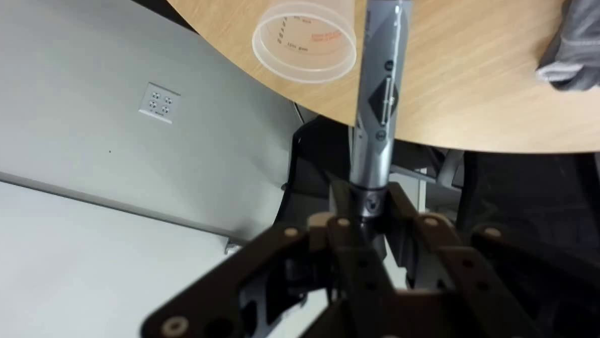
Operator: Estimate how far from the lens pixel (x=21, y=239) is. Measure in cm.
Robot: Approx. 103 centimetres.
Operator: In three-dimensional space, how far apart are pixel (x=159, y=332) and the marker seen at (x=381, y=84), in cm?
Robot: Approx. 11 centimetres.
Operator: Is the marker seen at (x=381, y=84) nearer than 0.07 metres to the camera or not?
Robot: No.
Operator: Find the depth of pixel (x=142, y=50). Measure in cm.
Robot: Approx. 129 centimetres.
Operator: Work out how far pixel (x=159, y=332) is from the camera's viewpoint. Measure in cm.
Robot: Approx. 8 centimetres.
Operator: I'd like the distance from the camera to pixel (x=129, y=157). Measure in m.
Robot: Approx. 1.21 metres.
